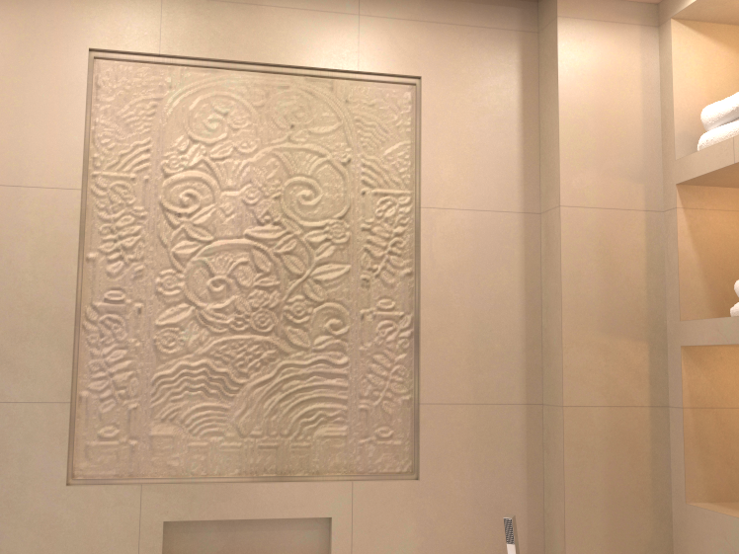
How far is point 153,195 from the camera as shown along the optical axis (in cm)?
272

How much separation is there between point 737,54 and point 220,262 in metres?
1.86

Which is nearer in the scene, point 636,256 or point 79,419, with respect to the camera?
point 79,419

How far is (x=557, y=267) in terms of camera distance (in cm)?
284

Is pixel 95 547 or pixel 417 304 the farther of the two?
pixel 417 304

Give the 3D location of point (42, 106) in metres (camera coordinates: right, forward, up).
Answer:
(-0.99, 2.65, 0.52)

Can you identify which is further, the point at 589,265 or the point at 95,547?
the point at 589,265

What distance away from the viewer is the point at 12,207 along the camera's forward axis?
8.53 feet

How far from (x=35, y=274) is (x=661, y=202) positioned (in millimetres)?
2004

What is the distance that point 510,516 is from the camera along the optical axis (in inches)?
104

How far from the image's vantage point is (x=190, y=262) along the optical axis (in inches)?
107

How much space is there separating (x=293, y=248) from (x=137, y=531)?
3.20 ft

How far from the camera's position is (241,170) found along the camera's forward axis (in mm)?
2790

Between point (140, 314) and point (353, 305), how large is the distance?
0.66m

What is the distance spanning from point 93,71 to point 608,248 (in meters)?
1.73

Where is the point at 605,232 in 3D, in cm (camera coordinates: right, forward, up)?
(77, 286, 15)

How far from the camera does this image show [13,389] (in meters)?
2.55

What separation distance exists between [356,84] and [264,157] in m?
0.40

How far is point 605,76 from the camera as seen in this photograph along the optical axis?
2.91 metres

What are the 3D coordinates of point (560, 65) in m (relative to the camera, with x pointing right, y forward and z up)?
(0.63, 2.88, 0.70)

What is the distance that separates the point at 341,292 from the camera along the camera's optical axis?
283cm
